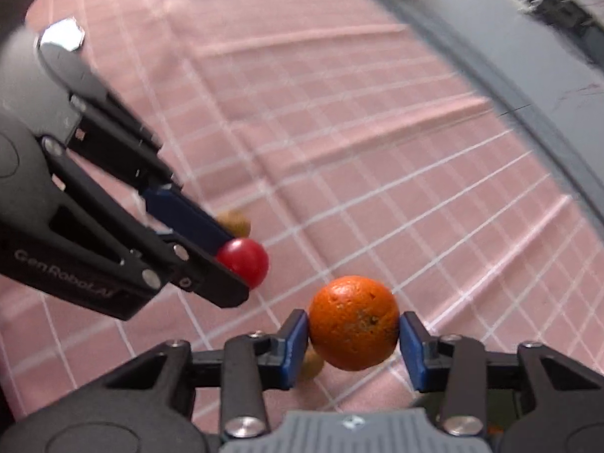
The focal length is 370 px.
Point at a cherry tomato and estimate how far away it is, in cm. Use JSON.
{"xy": [242, 256], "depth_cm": 16.0}
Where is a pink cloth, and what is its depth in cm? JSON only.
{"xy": [295, 106], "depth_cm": 34.1}
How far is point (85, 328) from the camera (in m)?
0.184
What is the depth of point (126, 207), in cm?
23.5
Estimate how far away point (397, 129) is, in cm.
36.8
